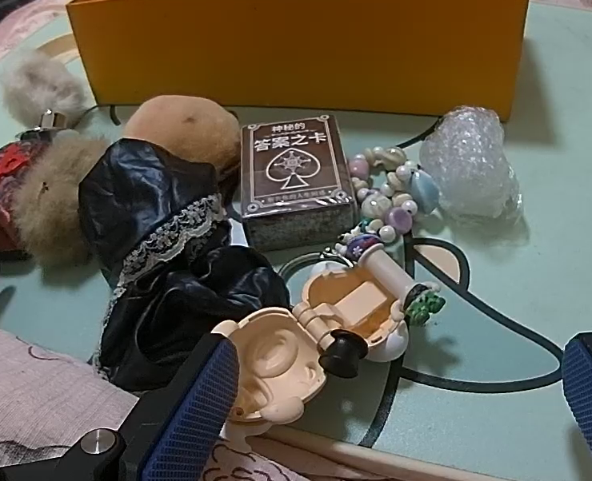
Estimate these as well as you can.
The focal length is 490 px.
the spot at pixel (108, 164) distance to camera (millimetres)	152
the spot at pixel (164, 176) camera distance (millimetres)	147
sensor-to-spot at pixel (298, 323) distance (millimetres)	133
